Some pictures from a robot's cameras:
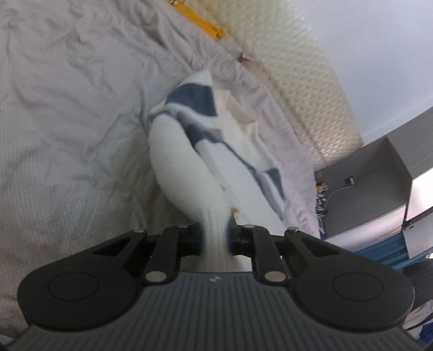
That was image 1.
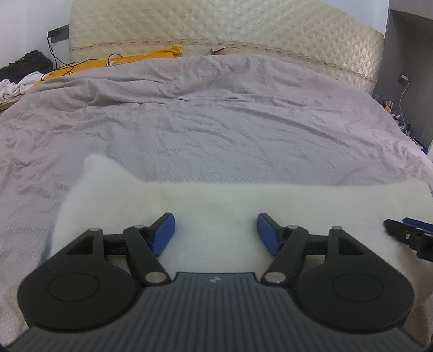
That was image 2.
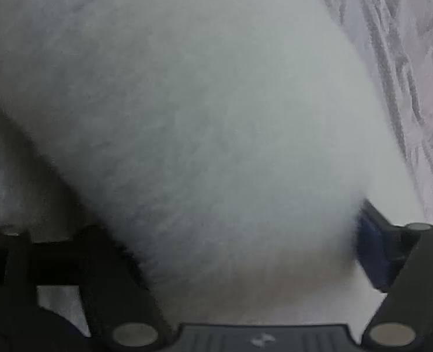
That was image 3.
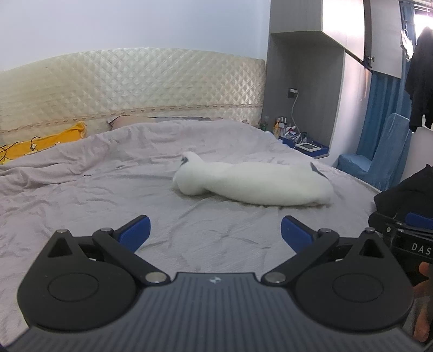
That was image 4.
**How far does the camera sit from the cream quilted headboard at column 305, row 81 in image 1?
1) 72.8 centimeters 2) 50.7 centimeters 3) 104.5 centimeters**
3

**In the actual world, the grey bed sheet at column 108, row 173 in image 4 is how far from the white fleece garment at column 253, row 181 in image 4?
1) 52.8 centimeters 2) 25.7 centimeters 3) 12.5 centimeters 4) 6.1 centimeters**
1

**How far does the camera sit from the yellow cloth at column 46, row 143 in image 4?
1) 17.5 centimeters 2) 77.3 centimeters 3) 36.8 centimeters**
2

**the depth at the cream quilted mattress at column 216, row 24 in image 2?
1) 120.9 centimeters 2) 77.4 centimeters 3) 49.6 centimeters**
2

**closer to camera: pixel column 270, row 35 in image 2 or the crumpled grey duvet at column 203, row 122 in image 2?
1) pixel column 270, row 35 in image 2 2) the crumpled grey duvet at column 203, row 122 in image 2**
2

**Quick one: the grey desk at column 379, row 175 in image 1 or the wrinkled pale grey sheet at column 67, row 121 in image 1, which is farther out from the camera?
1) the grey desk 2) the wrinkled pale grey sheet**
1

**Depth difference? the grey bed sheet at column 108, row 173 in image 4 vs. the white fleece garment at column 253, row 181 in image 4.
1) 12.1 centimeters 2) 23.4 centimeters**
1

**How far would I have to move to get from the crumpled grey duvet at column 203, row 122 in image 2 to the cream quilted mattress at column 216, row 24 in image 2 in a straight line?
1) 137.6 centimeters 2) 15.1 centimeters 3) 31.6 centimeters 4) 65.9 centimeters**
4

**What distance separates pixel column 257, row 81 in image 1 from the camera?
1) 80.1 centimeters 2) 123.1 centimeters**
1

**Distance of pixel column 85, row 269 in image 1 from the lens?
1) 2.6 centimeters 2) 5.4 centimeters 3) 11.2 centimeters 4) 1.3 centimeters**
2

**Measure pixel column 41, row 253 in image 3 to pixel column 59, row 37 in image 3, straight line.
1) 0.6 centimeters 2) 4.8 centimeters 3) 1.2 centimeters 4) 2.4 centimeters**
2

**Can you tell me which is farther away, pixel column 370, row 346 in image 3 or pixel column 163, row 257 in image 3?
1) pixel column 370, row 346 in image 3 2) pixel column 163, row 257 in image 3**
2

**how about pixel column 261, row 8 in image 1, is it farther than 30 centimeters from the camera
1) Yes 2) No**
1

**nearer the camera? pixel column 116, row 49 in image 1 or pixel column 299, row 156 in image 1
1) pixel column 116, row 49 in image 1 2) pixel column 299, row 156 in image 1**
1

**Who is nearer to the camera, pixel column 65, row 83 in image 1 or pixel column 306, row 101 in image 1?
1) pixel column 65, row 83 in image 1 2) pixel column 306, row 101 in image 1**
1

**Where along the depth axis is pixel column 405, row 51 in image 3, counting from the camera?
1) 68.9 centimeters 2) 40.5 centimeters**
1

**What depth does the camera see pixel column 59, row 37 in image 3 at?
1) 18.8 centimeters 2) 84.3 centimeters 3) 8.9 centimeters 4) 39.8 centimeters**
3

